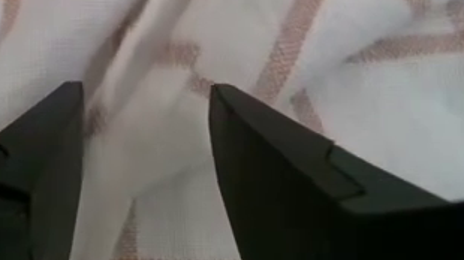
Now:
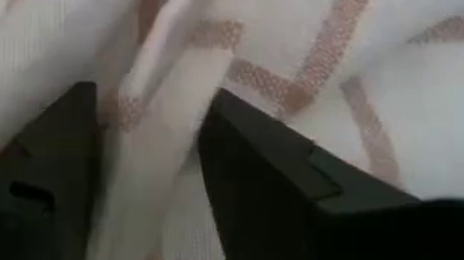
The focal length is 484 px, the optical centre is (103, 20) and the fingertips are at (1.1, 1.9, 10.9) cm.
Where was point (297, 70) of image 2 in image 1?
[252, 86]
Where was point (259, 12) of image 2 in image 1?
[217, 34]
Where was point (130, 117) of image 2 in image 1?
[101, 128]
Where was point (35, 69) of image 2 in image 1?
[24, 88]
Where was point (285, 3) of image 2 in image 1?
[240, 26]
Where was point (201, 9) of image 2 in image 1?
[165, 33]
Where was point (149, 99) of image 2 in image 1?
[118, 112]
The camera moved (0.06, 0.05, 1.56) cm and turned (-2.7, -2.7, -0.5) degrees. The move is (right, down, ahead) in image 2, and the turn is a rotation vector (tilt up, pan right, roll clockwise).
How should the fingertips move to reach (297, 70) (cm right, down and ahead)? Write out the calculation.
Same point in image 1: (252, 86)
Lens distortion: small
Corrected for the turn = (252, 86) rotated by (2.7, 2.7, 0.5) degrees = (276, 65)
Shift in x = 276 - 297 = -21 px
Pixels from centre = 276 - 103 = 173 px
Depth = (focal length · move right - pixels from centre · move ahead) / shift = (484 · 0.06 - 173 · 1.56) / (-21) = (29.04 - 269.88) / (-21) = -240.84 / (-21) = 11.5 cm
Right of the camera = (x - centre x) · depth / focal length = (297 - 103) · 11.5 / 484 = 4.6 cm
Down from the camera = (y - centre y) · depth / focal length = (70 - 20) · 11.5 / 484 = 1.2 cm
Offset = (right, down, depth) - fingertips = (4.6, 1.2, 11.5) - (1.1, 1.9, 10.9) = (3.5, -0.7, 0.6) cm
If I closed now, would that point be between the fingertips? maybe
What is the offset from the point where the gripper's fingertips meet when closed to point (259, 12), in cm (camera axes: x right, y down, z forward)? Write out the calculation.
Same point in image 1: (217, 34)
Lens distortion: small
Corrected for the turn = (217, 34) rotated by (2.7, 2.7, 0.5) degrees = (241, 12)
Shift in x = 241 - 259 = -18 px
Pixels from centre = 241 - 103 = 138 px
Depth = (focal length · move right - pixels from centre · move ahead) / shift = (484 · 0.06 - 138 · 1.56) / (-18) = (29.04 - 215.28) / (-18) = -186.24 / (-18) = 10.3 cm
Right of the camera = (x - centre x) · depth / focal length = (259 - 103) · 10.3 / 484 = 3.3 cm
Down from the camera = (y - centre y) · depth / focal length = (12 - 20) · 10.3 / 484 = -0.2 cm
Offset = (right, down, depth) - fingertips = (3.3, -0.2, 10.3) - (1.1, 1.9, 10.9) = (2.2, -2.1, -0.6) cm
If I closed now, would that point be between the fingertips? no
